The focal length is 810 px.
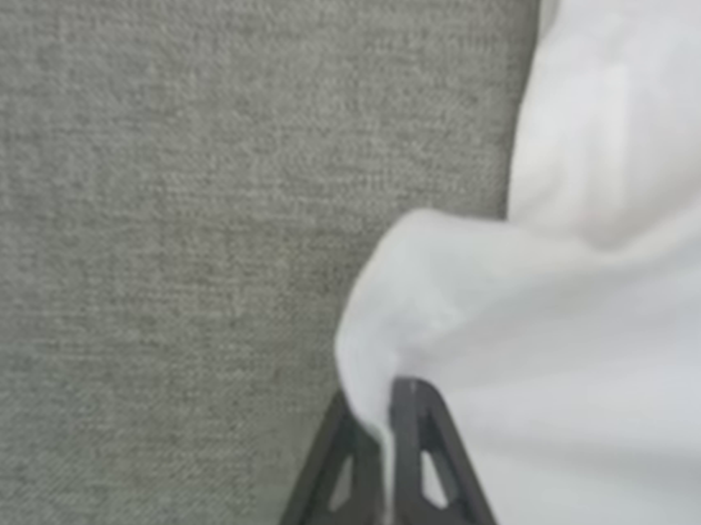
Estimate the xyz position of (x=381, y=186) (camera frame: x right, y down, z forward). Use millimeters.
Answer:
(5, -12, 126)

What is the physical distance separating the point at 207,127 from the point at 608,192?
0.064 metres

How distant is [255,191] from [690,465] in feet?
0.277

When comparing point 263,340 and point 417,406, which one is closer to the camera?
point 417,406

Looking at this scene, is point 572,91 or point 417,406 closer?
point 417,406

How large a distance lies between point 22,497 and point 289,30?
0.271 ft

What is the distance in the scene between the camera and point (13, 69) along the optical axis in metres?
0.117

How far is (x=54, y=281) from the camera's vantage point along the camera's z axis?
11.9cm

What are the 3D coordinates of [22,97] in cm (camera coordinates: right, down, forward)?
(-4.7, -2.3, 11.7)

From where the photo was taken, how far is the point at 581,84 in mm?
131

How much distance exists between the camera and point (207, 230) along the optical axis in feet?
0.401

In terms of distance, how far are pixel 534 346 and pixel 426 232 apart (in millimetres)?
25

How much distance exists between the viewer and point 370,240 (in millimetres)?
126

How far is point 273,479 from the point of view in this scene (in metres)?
0.128

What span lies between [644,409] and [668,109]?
4.9 centimetres

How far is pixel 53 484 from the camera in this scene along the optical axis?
4.81 inches

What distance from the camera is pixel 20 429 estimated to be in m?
0.121

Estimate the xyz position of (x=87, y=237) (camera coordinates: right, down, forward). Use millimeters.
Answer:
(-39, -4, 120)

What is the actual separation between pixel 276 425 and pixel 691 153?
8.1 cm

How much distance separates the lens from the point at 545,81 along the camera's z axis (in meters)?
0.129
